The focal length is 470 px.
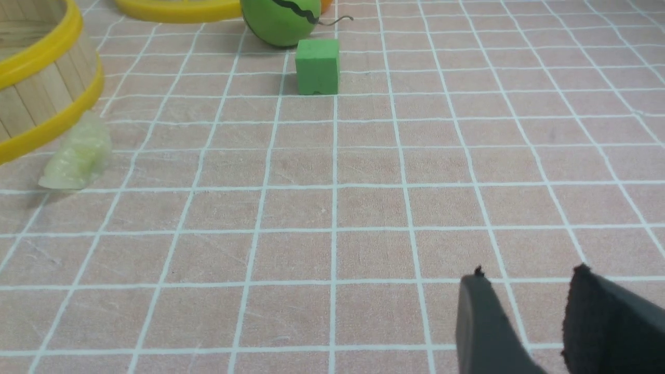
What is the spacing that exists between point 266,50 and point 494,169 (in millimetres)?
266

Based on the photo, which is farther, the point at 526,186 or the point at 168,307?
the point at 526,186

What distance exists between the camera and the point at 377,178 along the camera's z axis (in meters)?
0.34

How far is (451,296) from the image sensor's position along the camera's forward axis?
0.884 ft

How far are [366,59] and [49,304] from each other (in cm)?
33.7

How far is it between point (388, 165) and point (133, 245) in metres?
0.18

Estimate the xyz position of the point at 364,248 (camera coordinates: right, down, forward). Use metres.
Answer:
(0.014, 0.033, 0.295)

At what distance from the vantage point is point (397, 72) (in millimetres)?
449

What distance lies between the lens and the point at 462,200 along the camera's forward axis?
324 mm

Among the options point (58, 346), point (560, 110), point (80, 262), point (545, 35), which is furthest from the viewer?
point (545, 35)

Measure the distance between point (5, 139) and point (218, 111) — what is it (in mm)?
155

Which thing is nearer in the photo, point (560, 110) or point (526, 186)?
point (526, 186)

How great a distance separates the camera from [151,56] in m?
0.47

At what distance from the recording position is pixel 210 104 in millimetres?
412

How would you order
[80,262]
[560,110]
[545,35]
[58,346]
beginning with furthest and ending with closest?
[545,35]
[560,110]
[80,262]
[58,346]

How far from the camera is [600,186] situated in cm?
33.2

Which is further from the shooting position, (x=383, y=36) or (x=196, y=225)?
(x=383, y=36)

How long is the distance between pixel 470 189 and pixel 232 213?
0.545 ft

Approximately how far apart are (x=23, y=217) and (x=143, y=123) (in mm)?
117

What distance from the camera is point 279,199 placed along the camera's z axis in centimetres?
32.7

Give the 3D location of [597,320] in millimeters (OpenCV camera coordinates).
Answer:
(50, 25, 93)

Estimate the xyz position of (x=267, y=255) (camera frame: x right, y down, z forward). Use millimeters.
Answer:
(-47, 37, 292)

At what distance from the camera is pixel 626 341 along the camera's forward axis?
0.08 meters
